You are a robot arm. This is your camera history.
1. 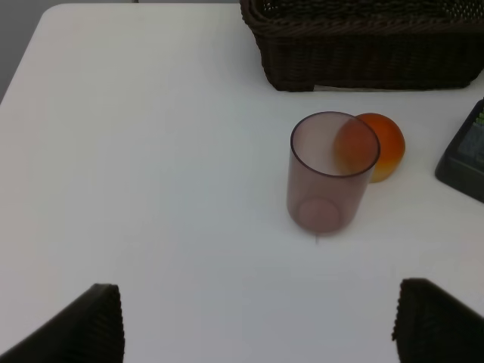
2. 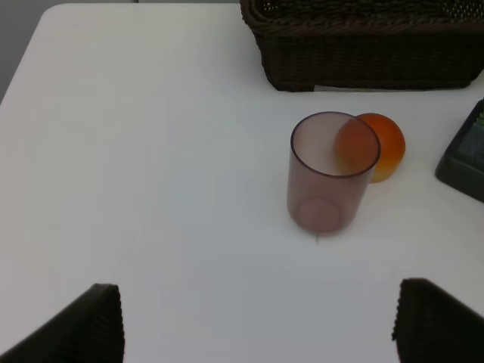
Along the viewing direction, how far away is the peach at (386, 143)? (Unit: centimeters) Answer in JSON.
{"value_cm": 43.9}

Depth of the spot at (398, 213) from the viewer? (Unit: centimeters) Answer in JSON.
{"value_cm": 44.0}

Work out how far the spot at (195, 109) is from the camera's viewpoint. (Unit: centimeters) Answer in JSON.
{"value_cm": 52.3}

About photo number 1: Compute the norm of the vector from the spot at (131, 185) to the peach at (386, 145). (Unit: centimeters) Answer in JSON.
{"value_cm": 25.4}

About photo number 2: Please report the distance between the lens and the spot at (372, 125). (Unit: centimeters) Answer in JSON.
{"value_cm": 44.4}

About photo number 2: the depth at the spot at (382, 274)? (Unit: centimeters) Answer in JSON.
{"value_cm": 40.4}

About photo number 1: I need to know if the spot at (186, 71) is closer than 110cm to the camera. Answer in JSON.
{"value": true}

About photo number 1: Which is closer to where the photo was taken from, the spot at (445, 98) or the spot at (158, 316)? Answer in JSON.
{"value": "spot at (158, 316)"}

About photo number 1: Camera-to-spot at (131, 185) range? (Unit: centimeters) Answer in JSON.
{"value_cm": 46.4}

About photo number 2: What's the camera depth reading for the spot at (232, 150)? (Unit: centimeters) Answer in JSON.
{"value_cm": 48.7}

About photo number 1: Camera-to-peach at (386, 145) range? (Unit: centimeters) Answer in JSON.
{"value_cm": 43.9}

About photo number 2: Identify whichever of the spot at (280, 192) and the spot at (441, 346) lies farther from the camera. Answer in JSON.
{"value": "spot at (280, 192)"}

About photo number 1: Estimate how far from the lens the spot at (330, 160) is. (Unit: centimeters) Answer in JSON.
{"value_cm": 41.5}

